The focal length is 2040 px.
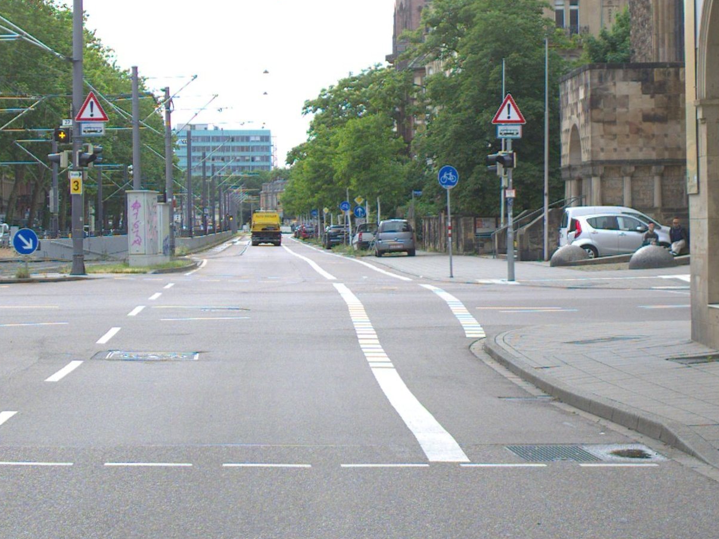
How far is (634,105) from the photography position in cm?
7220

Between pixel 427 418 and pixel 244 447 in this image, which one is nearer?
pixel 244 447

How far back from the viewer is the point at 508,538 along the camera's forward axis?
9.49 metres

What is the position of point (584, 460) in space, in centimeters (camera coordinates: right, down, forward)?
(140, 118, 1278)

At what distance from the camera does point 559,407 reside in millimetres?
17354

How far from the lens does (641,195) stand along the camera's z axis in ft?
238

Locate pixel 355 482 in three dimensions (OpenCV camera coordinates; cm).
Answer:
(-2, 120, 1159)

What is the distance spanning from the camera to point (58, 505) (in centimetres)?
1052

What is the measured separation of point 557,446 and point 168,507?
3.76 metres

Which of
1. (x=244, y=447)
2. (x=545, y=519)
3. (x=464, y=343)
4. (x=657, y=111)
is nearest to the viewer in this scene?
(x=545, y=519)

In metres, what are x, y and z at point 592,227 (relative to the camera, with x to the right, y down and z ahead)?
(7.31, -1.33, 64.45)

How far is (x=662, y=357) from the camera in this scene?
68.6 ft

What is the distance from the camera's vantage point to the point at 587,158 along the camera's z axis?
77400 mm

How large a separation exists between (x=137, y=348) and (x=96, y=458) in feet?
35.6

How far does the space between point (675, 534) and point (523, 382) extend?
10.5 m

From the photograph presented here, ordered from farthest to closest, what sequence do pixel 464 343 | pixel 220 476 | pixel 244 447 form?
pixel 464 343
pixel 244 447
pixel 220 476

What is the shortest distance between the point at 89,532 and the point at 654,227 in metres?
55.8

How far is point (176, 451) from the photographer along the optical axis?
13.1 m

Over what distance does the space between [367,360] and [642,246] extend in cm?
4269

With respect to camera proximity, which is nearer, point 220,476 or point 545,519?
point 545,519

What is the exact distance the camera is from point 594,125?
251 feet

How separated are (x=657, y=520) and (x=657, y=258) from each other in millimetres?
45779

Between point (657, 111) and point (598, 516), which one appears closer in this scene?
point (598, 516)
